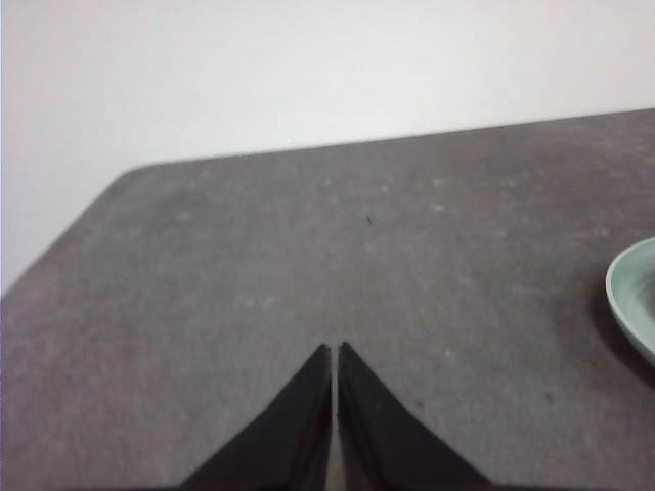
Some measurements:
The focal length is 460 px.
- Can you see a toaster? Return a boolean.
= false
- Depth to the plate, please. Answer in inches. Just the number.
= 12.8
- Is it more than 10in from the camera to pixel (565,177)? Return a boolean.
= true
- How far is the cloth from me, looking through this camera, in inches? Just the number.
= no cloth in view
